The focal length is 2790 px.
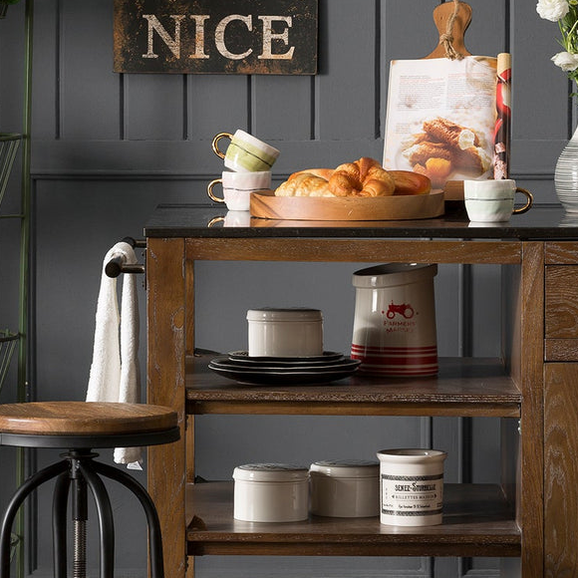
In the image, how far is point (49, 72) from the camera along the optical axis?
21.0ft

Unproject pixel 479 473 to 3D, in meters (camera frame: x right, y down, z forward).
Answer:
(0.44, 0.43, 6.45)

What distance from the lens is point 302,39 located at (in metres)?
6.37

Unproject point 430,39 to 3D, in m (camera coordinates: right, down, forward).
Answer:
(0.32, -0.57, 6.36)

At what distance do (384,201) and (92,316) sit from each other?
4.89ft

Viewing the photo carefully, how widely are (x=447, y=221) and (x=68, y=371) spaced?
1.57 m

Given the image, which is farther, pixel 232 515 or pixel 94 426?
pixel 232 515

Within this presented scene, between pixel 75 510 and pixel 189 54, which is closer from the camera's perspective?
pixel 75 510

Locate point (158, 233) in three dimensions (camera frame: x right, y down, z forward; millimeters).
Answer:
(-225, -96, 4836)

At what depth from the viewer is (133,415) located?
4.41 m

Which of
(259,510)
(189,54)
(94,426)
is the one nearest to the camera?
(94,426)

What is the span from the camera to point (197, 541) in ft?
16.2

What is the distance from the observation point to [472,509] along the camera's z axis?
5.38 meters

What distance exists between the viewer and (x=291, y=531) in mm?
4964

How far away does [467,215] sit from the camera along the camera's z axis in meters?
5.26

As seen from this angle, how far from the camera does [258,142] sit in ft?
18.0

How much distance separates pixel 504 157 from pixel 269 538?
98 cm

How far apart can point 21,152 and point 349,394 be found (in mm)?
1731

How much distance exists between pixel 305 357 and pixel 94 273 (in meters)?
1.40

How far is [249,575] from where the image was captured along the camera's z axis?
649cm

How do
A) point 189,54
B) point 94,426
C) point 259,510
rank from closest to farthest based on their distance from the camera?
point 94,426 < point 259,510 < point 189,54

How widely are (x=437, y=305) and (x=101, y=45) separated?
3.21ft
